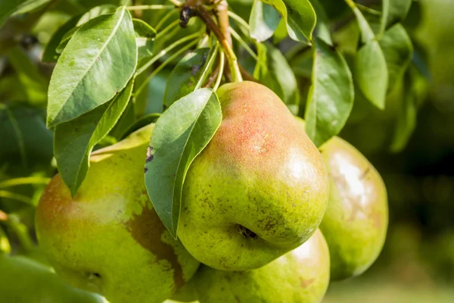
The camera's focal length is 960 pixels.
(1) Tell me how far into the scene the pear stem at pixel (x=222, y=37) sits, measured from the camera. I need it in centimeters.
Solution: 48.3 centimeters.
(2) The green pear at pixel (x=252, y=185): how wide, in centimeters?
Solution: 6.4 centimeters.
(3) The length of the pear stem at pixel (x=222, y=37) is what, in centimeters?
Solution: 4.3 centimeters.
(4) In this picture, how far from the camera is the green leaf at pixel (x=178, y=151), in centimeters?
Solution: 43.0 centimeters.
